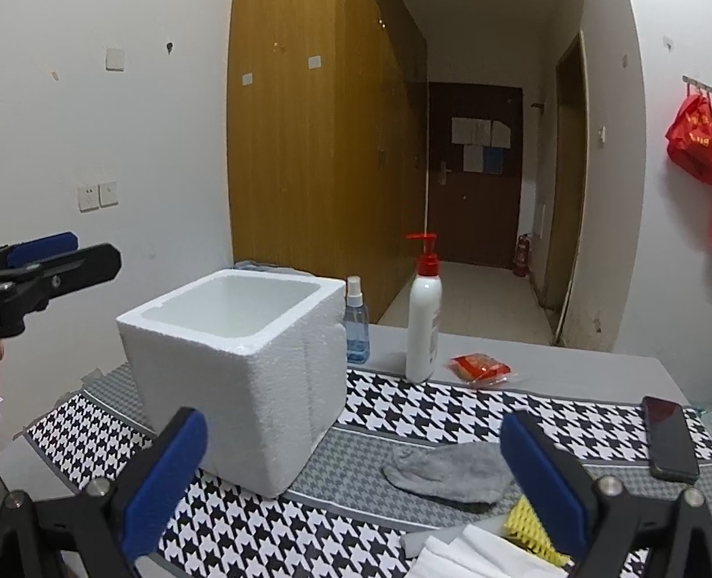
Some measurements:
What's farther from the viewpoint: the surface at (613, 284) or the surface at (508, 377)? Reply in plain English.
The surface at (613, 284) lies farther out.
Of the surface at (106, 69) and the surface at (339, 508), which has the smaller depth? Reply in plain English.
The surface at (339, 508) is closer to the camera.
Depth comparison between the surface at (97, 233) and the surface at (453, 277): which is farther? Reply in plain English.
the surface at (453, 277)
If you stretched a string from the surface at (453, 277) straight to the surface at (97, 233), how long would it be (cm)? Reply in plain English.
About 310.7 centimeters.
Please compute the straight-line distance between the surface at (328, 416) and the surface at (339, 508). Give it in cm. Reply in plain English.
Somewhere around 10.9 centimeters.
